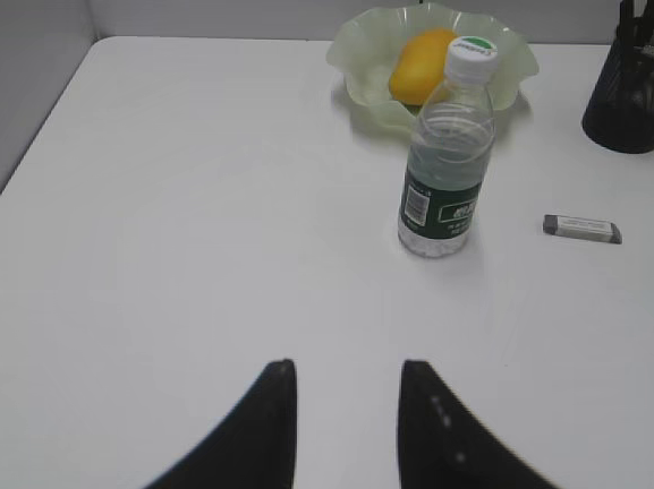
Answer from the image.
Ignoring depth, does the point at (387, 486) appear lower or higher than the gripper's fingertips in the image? lower
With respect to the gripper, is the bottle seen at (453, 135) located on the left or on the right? right
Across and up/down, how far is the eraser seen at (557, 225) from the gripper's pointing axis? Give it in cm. 18.2 cm right and 7.2 cm down
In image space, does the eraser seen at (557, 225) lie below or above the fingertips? above
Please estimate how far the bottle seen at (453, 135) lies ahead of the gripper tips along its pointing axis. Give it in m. 0.279 m
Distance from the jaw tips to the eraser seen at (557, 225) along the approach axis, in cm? 34.9 cm
